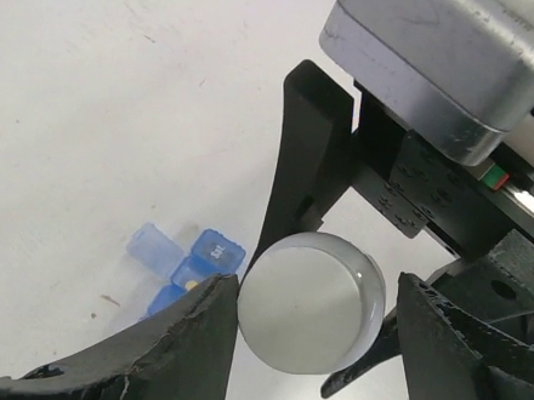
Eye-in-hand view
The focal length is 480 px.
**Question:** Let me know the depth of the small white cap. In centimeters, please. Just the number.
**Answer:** 15

